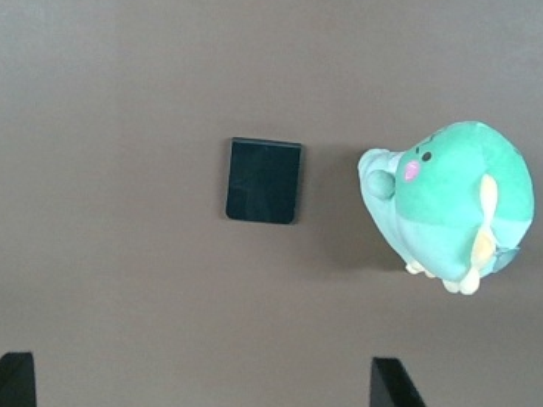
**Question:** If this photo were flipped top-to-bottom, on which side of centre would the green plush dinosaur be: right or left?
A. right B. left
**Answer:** A

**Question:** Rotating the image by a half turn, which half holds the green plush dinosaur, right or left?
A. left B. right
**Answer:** A

